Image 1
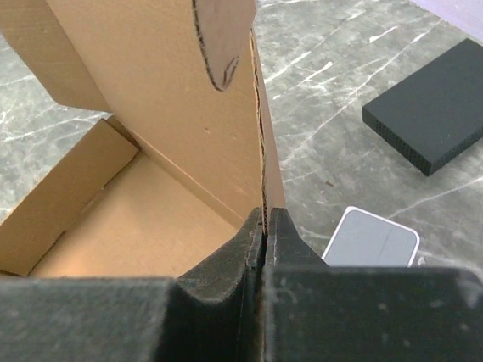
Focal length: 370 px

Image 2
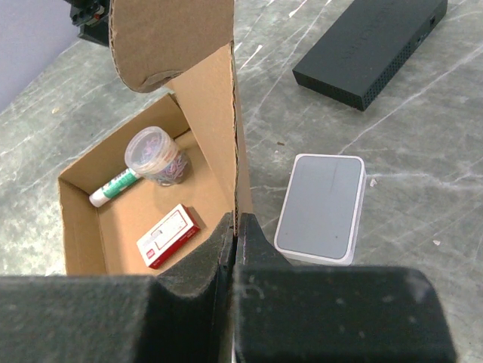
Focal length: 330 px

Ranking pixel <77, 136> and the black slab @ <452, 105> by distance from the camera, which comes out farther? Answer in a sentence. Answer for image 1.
Between pixel <77, 136> and the black slab @ <452, 105>, the more distant from the lens is pixel <77, 136>.

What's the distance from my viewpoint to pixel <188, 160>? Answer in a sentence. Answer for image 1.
The camera's distance to pixel <188, 160> comes out to 12.5 inches.

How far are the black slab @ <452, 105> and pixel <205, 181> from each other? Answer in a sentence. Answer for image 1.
The distance of the black slab @ <452, 105> from pixel <205, 181> is about 10.2 inches.

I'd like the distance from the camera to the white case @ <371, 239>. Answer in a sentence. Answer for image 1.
The depth of the white case @ <371, 239> is 12.2 inches.

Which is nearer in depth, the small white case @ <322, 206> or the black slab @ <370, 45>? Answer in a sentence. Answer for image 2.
Comparing how far the small white case @ <322, 206> and the black slab @ <370, 45> are from the camera, the nearer is the small white case.

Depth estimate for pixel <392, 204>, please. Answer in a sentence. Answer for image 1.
Seen from the camera, pixel <392, 204> lies at a depth of 13.5 inches.

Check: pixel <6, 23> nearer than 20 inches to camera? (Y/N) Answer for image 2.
N.

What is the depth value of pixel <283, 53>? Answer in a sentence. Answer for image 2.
The z-distance from the camera to pixel <283, 53> is 17.7 inches.

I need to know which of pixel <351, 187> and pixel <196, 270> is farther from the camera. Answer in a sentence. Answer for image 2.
From the camera's viewpoint, the farther of pixel <351, 187> and pixel <196, 270> is pixel <351, 187>.

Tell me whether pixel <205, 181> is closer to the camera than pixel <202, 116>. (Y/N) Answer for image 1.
N.

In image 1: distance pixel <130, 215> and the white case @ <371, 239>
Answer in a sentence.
Taking depth into account, pixel <130, 215> and the white case @ <371, 239> are 9.9 inches apart.

